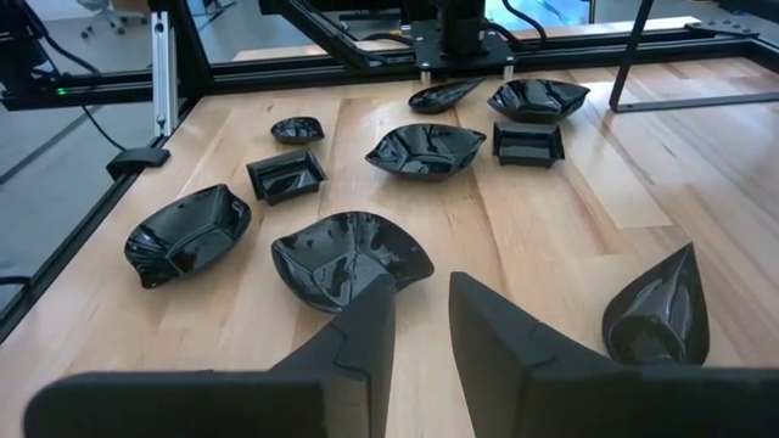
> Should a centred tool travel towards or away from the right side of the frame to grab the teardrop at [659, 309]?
Towards.
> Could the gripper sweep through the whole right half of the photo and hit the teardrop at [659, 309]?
Yes.
